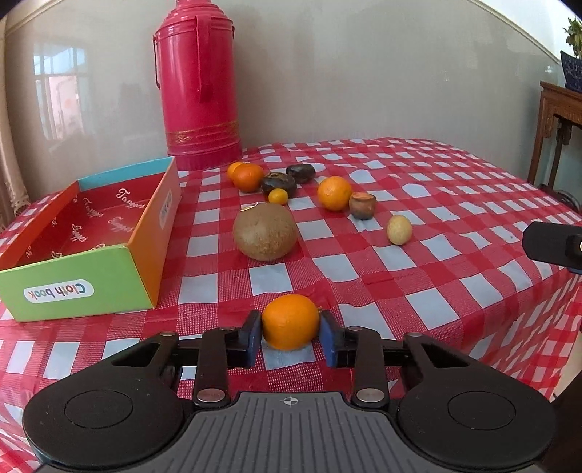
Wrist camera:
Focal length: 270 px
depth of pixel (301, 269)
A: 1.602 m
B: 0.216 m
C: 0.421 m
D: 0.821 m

B

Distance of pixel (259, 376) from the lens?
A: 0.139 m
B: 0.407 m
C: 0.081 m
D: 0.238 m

A

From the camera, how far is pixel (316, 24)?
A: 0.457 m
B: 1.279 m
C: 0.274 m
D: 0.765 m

A

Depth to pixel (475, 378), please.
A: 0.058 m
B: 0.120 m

A

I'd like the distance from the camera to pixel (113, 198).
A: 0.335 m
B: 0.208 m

A

